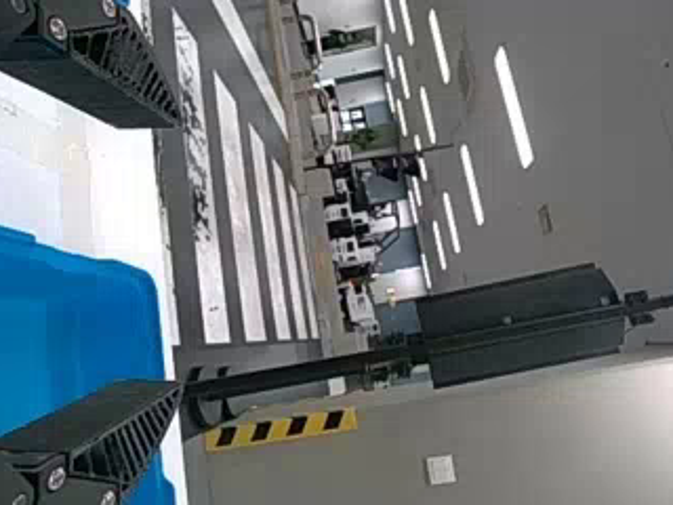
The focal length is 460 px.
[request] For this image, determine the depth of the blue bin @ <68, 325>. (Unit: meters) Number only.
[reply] 0.44
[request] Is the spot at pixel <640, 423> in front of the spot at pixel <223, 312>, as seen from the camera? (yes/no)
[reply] yes
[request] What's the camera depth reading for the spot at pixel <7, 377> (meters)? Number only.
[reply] 0.38
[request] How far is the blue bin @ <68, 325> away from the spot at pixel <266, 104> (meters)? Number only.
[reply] 5.69
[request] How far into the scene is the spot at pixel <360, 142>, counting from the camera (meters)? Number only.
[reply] 7.55
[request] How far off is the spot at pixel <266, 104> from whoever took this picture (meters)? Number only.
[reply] 5.75
